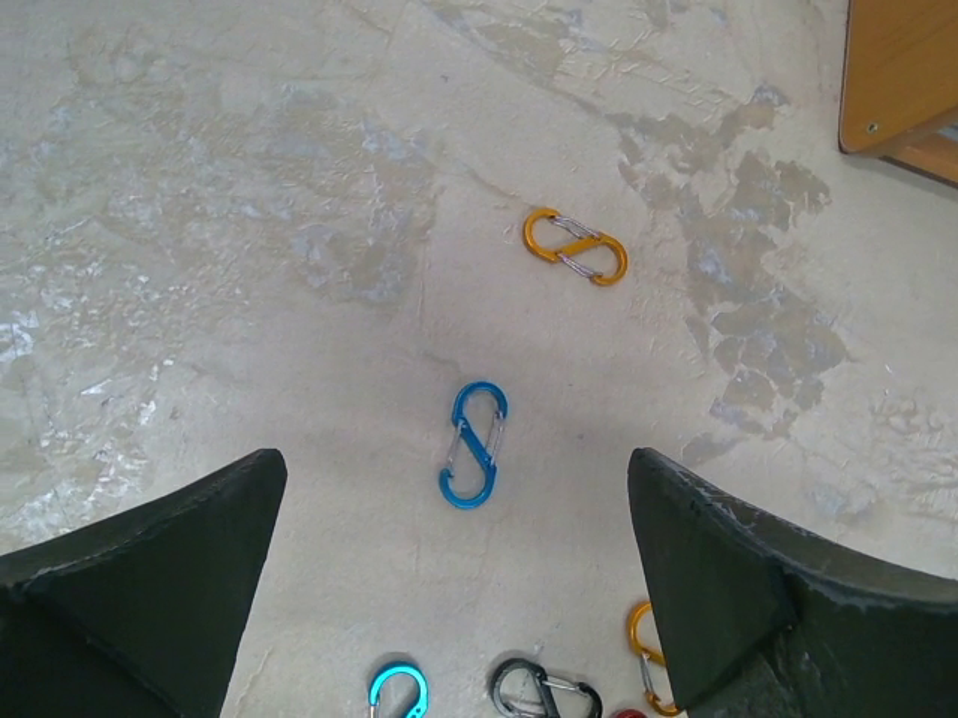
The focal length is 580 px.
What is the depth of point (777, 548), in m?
0.083
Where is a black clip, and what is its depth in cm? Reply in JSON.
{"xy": [544, 681], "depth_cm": 23.7}
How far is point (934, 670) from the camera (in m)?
0.052
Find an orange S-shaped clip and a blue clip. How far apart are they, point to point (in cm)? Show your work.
Orange S-shaped clip: pixel (587, 238), depth ≈ 26.0 cm
Blue clip: pixel (484, 455), depth ≈ 23.9 cm
Offset across the image ≈ 10.4 cm
Depth offset = 26.0 − 23.9 = 2.1 cm
Distance = √(offset across the image² + depth offset²) = √(10.4² + 2.1²) = 10.6 cm
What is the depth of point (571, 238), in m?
0.263
